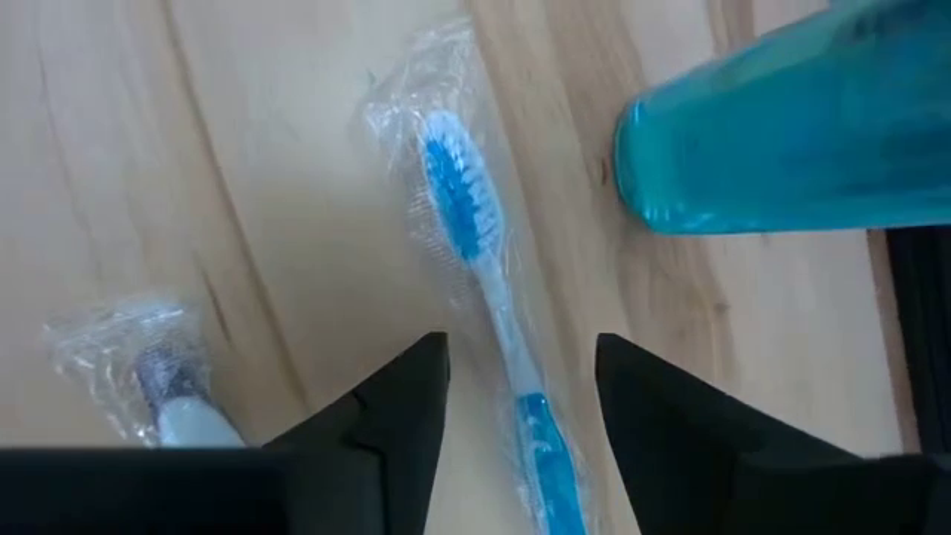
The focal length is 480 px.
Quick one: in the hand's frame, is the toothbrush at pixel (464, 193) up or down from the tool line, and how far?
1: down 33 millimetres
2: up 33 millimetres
2
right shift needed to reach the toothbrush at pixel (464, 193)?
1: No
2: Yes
1
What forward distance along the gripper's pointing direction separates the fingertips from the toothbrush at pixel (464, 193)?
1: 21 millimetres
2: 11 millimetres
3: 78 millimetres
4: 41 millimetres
2
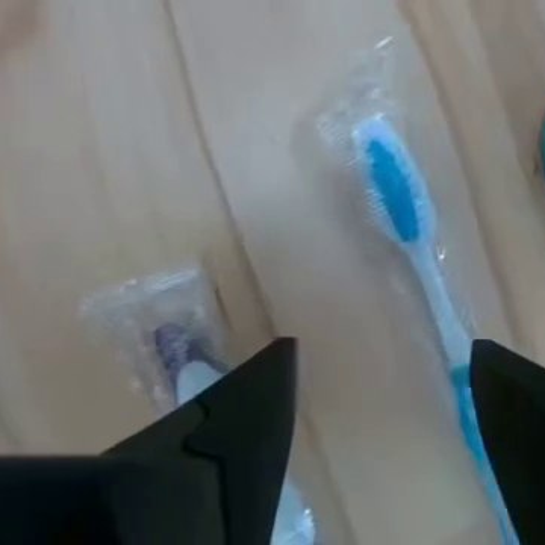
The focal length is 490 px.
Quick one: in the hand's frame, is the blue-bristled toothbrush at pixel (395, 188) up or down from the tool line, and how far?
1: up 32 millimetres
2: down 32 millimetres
1
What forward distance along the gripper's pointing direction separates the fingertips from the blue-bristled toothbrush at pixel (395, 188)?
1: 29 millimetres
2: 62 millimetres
1
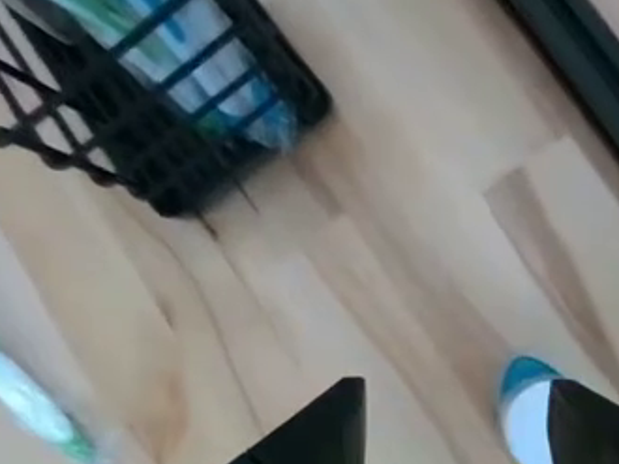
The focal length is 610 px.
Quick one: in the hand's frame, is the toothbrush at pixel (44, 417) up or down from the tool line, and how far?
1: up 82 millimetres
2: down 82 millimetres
2
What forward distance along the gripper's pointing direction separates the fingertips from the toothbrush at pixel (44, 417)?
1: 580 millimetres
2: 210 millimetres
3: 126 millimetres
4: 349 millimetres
3
